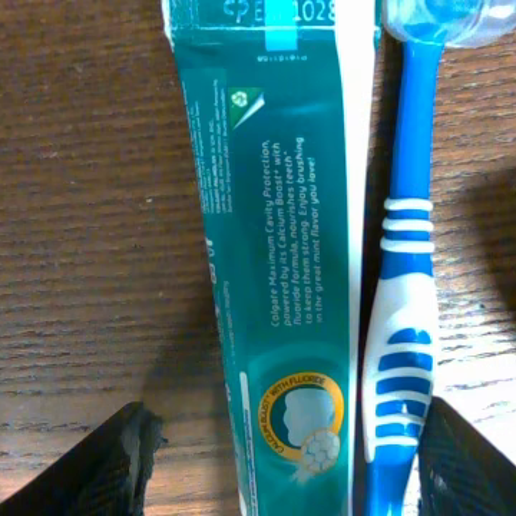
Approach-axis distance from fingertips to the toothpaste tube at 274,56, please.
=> roughly 0.6cm
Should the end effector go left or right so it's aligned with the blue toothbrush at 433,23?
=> right
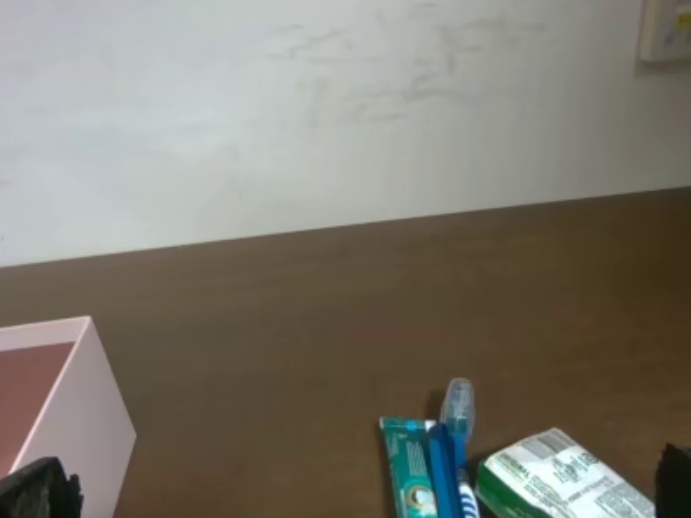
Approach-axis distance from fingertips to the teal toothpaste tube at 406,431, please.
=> roughly 19.1cm
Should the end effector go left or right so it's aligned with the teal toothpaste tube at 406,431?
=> right
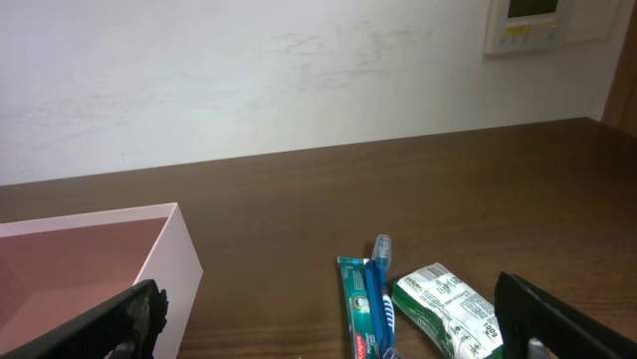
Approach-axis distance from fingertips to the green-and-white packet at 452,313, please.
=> roughly 10.9cm
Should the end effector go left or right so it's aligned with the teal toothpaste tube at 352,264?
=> right
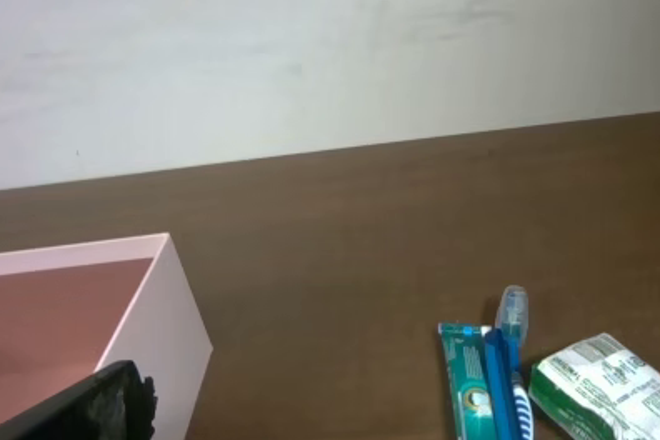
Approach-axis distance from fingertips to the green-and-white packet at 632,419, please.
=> roughly 10.8cm
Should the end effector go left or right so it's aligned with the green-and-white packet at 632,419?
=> right
